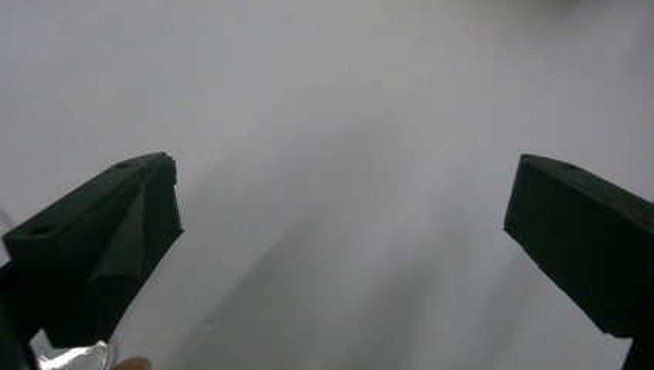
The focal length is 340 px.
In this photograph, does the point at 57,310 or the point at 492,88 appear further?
the point at 492,88

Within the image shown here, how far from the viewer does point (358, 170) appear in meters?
0.14

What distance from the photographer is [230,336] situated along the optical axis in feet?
0.35

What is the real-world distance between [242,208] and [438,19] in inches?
5.74

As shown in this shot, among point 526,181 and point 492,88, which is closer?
point 526,181

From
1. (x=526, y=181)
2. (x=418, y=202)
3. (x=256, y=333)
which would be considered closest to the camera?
(x=526, y=181)

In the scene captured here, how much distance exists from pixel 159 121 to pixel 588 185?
150 millimetres

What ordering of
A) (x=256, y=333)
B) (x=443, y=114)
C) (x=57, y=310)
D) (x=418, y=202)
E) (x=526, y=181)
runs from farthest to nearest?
(x=443, y=114) → (x=418, y=202) → (x=256, y=333) → (x=526, y=181) → (x=57, y=310)

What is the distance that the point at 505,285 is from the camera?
0.385 feet

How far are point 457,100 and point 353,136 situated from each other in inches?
2.11

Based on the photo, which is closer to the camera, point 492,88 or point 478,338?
point 478,338

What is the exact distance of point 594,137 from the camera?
14.8 cm

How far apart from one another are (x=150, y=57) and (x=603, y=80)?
22.2 centimetres

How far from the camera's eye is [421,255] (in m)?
0.12

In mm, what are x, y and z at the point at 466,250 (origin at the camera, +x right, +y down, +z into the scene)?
(52, 24, 123)

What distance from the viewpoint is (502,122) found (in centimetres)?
15.0

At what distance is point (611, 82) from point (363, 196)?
141 mm

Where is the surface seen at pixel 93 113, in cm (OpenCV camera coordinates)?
(-10.1, -3.1, 14.4)

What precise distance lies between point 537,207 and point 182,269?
11.0 cm

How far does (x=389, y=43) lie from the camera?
17.0cm

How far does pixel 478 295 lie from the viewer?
0.12 meters

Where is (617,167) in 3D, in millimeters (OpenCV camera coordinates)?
(125, -7, 141)

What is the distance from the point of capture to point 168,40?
16.6 cm
